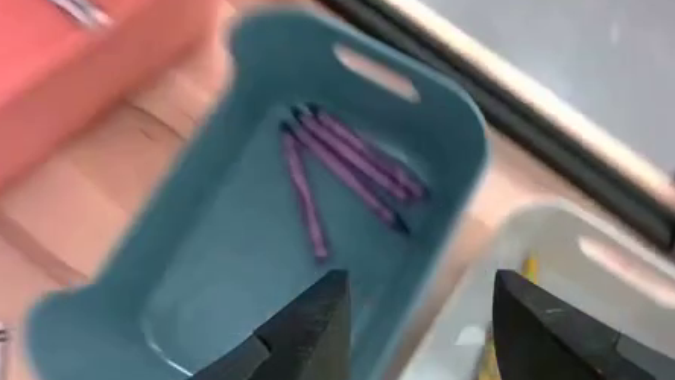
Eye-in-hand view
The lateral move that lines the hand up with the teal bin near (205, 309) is 113 mm to the left.
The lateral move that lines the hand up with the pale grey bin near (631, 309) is 122 mm to the right.
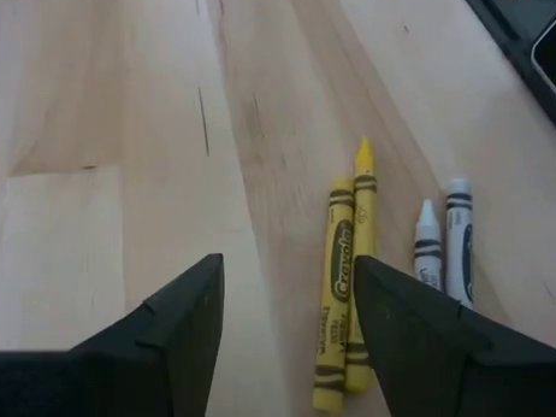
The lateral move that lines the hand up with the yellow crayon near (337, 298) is 16 mm to the right.
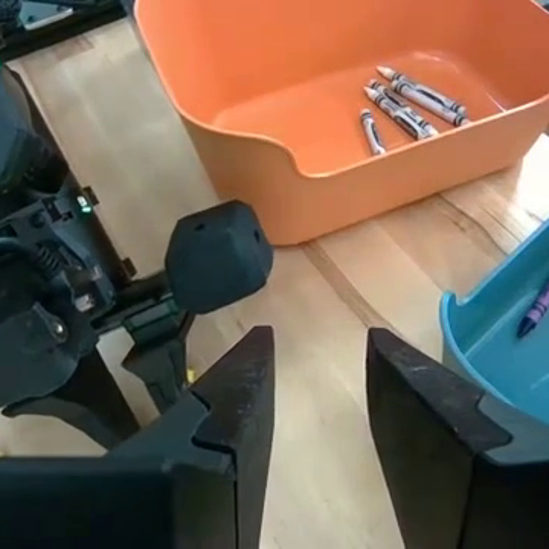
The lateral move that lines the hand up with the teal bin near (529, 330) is 135 mm to the right.
